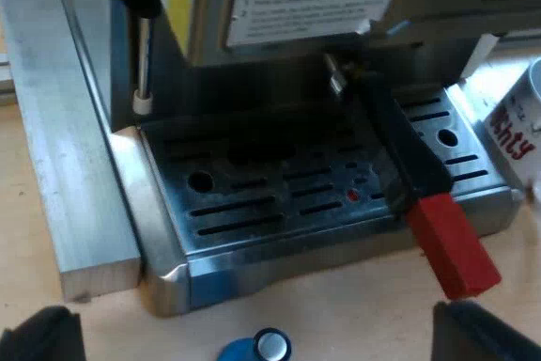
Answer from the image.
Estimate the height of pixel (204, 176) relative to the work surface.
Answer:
5.5 cm
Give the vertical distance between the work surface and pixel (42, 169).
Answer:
5.1 cm
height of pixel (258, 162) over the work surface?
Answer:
5.7 cm
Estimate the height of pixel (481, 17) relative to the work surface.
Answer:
23.7 cm
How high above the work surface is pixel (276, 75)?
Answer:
9.2 cm
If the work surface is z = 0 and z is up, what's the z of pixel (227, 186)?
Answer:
5.8 cm
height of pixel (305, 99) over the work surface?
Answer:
6.1 cm
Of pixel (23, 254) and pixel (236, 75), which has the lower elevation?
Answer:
Pixel (23, 254)
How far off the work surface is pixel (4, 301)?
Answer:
0.0 cm
